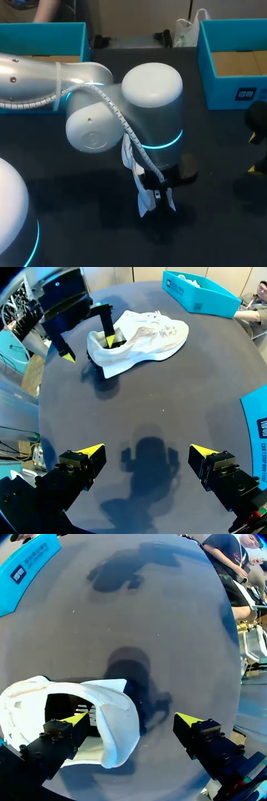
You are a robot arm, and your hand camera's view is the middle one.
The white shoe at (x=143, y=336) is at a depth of 219 millimeters.
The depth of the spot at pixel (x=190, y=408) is 256 millimeters.
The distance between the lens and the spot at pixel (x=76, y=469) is 65 millimeters.
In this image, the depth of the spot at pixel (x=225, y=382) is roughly 260 millimeters.
